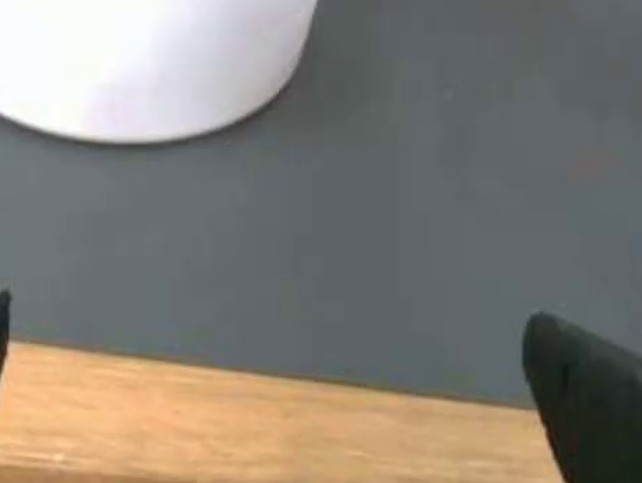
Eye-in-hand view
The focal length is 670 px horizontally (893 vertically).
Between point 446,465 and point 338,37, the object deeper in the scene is point 338,37.
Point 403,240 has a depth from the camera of 11 inches.
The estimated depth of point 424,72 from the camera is 15 inches.
